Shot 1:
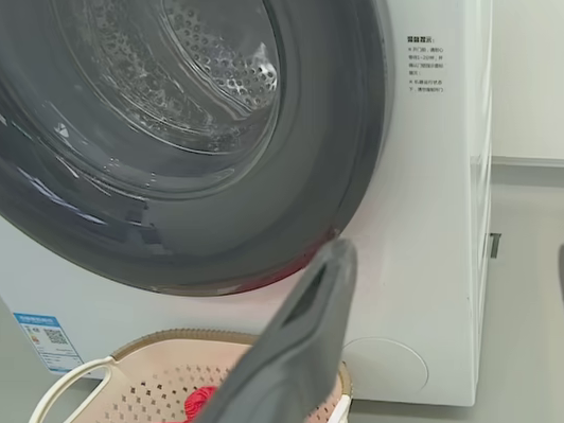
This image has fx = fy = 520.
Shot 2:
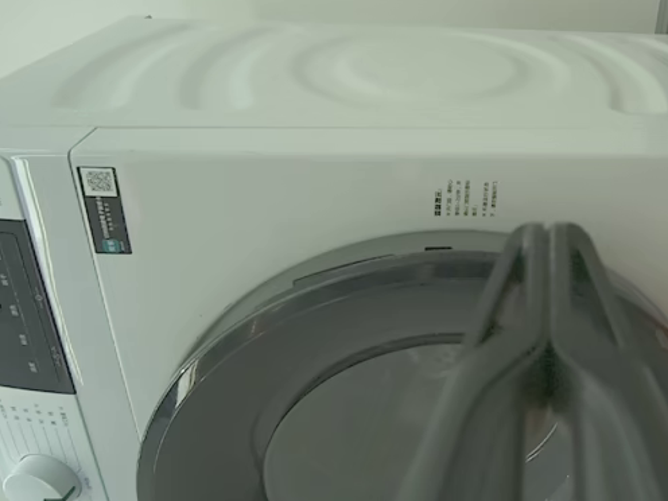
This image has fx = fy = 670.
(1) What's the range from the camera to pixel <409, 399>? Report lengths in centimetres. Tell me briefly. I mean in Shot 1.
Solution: The camera sees pixel <409, 399> at a depth of 58.8 cm.
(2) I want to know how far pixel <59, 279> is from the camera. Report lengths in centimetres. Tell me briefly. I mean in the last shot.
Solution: The camera is separated from pixel <59, 279> by 47.8 cm.
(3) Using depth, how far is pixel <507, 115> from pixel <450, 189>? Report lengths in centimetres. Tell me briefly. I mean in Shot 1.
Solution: Going straight from pixel <507, 115> to pixel <450, 189> covers 62.6 cm.
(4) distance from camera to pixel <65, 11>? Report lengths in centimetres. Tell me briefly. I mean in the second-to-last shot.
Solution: Looking through the camera, pixel <65, 11> is about 51.8 cm away.
